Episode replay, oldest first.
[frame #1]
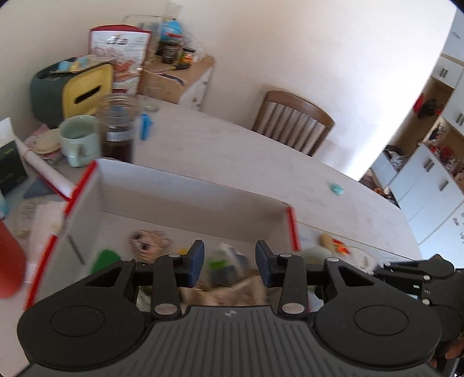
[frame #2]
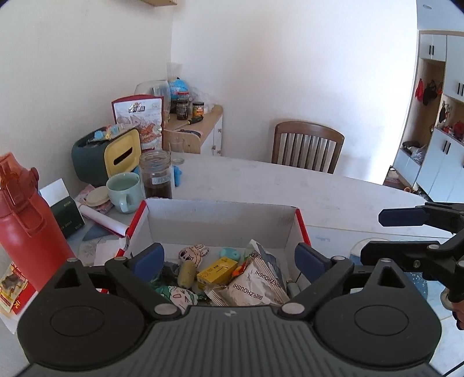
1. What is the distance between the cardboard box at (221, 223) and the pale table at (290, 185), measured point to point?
325mm
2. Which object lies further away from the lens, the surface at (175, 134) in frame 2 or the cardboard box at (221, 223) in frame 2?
The surface at (175, 134) in frame 2
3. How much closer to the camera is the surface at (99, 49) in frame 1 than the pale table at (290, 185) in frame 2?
247mm
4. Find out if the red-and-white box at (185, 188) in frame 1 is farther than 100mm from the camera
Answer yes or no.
Yes
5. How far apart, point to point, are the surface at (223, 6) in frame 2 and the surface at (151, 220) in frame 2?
1253mm
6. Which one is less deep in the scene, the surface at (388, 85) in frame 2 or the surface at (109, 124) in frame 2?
The surface at (109, 124) in frame 2
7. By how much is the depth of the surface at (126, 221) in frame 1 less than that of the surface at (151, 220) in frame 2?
78mm
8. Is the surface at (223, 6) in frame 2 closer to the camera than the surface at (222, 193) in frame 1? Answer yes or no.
No
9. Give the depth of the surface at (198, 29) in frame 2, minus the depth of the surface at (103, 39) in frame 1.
627mm
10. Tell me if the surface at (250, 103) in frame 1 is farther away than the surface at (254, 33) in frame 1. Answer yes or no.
Yes
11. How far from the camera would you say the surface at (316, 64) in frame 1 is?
980mm
